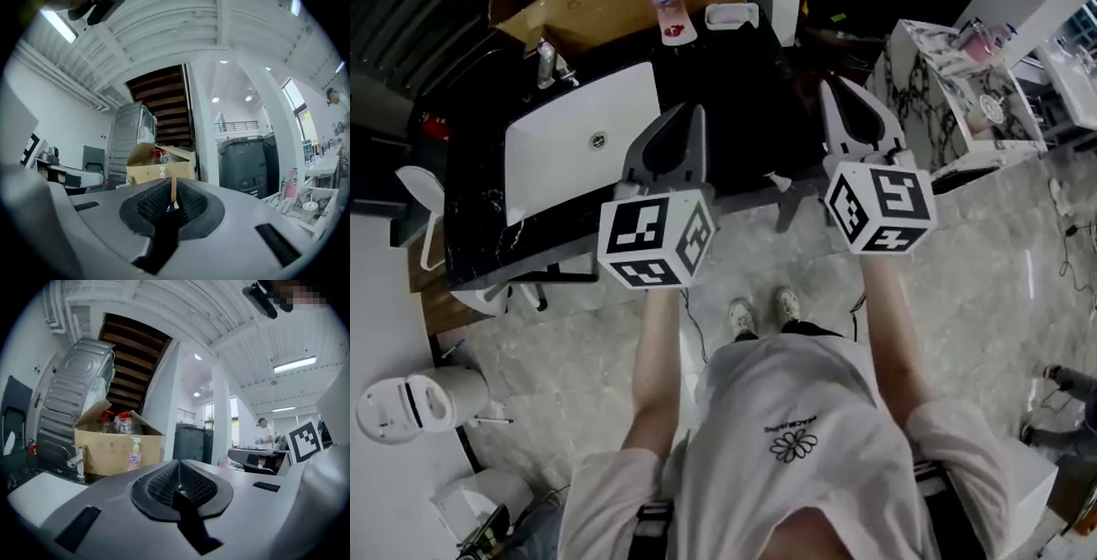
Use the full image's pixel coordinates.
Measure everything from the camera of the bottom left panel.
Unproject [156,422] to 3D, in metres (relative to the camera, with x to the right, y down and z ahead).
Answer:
(-0.292, 0.046, 1.129)

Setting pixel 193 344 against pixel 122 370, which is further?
pixel 122 370

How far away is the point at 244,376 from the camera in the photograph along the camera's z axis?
189.9cm

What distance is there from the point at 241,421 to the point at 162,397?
5231 mm

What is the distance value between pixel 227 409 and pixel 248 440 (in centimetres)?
432.0

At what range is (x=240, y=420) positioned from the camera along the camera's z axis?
4.379m

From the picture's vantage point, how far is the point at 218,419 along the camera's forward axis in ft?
4.244

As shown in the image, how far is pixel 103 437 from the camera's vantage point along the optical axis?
343 millimetres

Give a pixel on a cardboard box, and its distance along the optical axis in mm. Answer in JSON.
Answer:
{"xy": [110, 450], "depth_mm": 358}

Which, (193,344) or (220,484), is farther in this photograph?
(193,344)

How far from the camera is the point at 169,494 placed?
0.079m

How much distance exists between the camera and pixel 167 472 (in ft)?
0.272

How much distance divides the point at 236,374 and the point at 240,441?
399.7cm

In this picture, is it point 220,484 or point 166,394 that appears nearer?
point 220,484

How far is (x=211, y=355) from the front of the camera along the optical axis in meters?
1.296

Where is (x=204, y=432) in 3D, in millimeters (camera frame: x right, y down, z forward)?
(449, 223, 1356)

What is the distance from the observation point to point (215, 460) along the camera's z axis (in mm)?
1166

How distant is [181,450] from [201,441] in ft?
1.350
